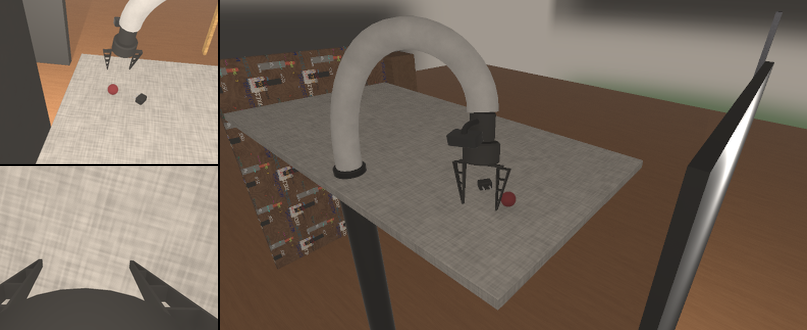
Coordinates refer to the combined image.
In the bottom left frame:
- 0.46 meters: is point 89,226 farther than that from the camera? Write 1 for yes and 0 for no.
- 0
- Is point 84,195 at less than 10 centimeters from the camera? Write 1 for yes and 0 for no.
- 0
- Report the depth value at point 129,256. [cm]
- The depth is 21.3 centimeters.
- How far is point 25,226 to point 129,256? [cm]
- ~13.4 centimeters
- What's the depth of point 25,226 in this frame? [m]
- It's about 0.203 meters away.
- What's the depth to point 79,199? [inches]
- Approximately 8.0 inches.
